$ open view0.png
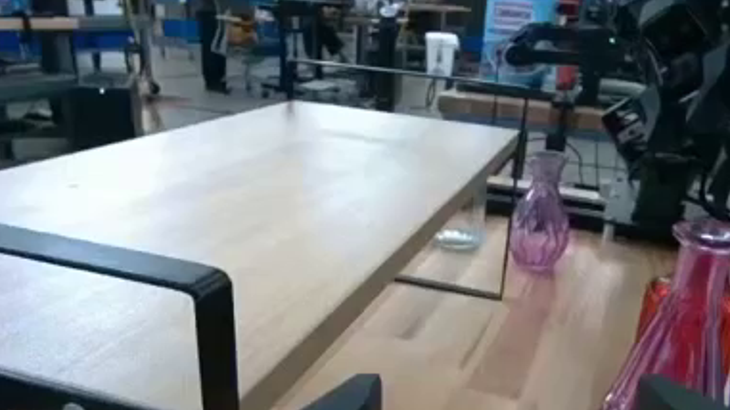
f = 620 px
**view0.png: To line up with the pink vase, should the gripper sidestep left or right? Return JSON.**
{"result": "right"}

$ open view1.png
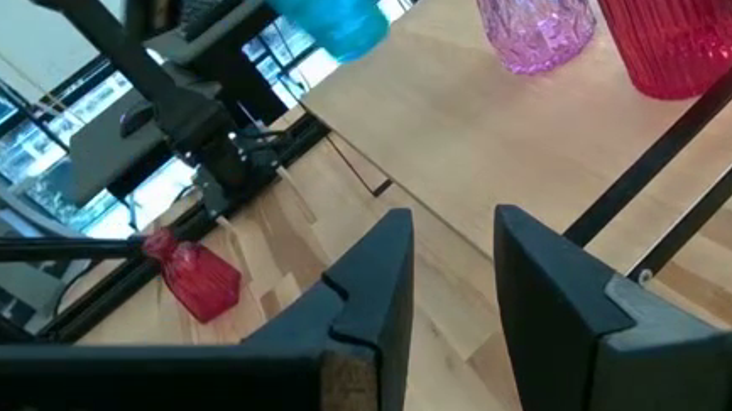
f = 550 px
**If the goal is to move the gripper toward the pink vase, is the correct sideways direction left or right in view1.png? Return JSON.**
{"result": "right"}

